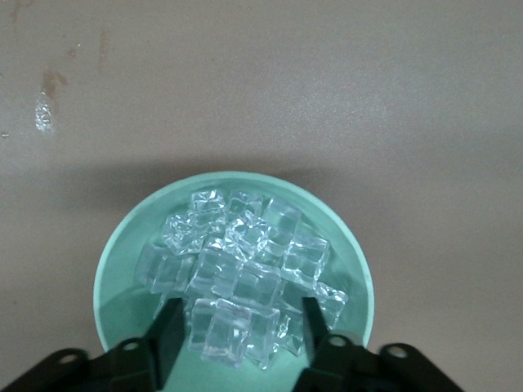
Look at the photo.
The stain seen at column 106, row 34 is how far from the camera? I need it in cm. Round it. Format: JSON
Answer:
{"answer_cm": 18}
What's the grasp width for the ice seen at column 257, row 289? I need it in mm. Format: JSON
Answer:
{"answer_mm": 24}
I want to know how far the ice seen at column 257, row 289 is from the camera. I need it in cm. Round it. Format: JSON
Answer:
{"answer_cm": 18}
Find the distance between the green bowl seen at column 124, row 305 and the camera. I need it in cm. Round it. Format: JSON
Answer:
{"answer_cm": 17}
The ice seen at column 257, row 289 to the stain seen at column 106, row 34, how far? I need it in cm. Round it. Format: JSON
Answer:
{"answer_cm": 17}
